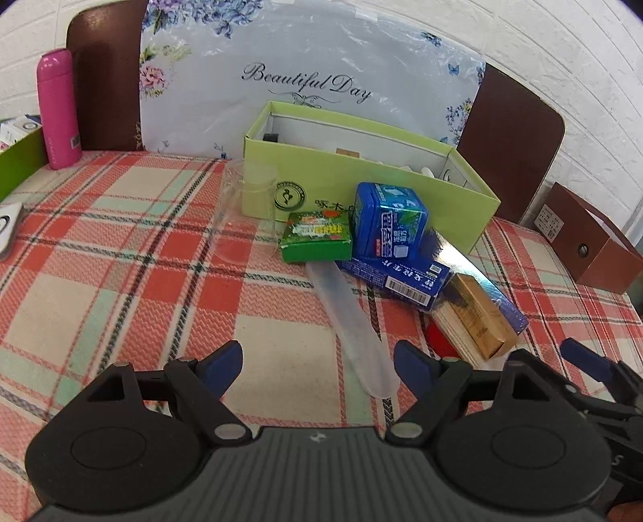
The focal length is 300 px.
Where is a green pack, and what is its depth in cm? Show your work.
Position in the image: (313, 236)
Opposite edges: (282, 238), (350, 234)
Apparent size = sqrt((350 - 282)**2 + (238 - 234)**2) = 68 px
Real size ~ 5.9 cm
Depth = focal length * real size / apparent size = 300 * 5.9 / 68 = 26.0 cm
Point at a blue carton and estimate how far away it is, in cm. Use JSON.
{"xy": [389, 214], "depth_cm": 23.6}
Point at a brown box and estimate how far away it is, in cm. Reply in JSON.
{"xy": [485, 323], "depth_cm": 21.5}
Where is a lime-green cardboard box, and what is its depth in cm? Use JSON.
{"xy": [316, 178], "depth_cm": 27.0}
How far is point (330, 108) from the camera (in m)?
0.362
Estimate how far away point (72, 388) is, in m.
0.142
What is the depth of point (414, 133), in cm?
38.0
